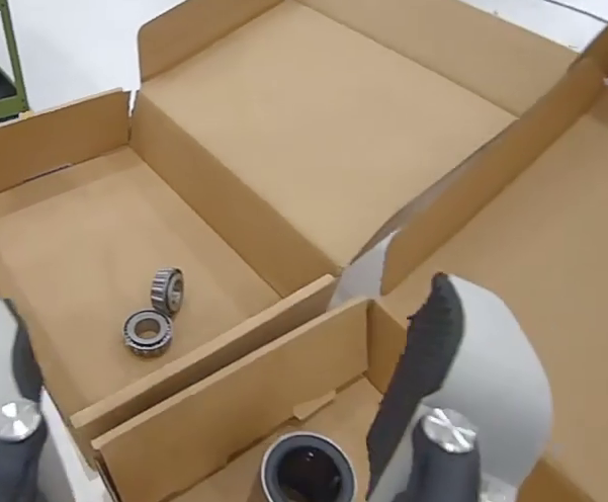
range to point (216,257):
16.8 inches
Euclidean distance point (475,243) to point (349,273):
3.3 inches
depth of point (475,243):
12.8 inches
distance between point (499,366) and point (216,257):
14.1 inches
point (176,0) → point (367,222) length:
91.0 inches
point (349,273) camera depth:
13.9 inches
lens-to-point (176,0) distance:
89.5 inches
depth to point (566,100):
12.5 inches
